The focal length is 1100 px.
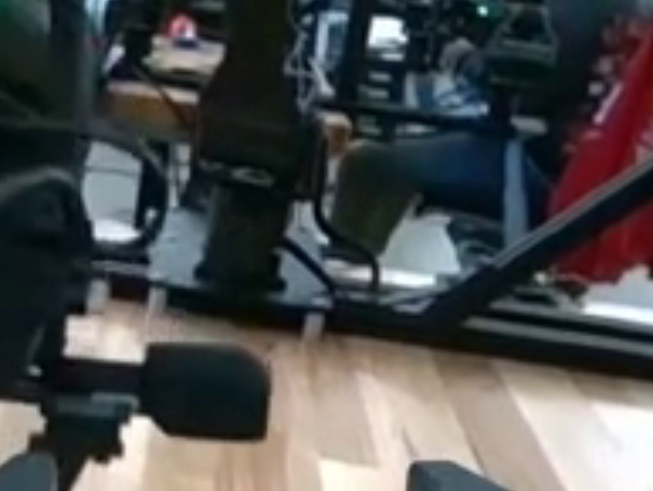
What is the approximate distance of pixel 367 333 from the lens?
786mm

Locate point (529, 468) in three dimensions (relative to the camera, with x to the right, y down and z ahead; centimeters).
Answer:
(11.0, 12.4, 62.5)

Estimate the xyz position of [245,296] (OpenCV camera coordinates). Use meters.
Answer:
(-0.058, 0.035, 0.760)

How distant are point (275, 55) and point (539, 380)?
283 millimetres

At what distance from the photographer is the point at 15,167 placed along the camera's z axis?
0.319 metres

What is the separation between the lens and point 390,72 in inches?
85.63

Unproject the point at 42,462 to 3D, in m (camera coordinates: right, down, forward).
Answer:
(-0.027, 0.021, 0.101)

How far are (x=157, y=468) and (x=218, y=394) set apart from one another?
21.0 centimetres

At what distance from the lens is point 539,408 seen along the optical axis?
0.721 meters

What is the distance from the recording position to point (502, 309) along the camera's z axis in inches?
32.60

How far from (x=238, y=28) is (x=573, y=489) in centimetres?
32.9

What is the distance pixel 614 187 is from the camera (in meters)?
0.781

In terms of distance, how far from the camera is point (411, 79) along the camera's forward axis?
217.7 cm

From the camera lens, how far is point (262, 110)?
28.05 inches

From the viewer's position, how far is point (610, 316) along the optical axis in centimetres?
84.8
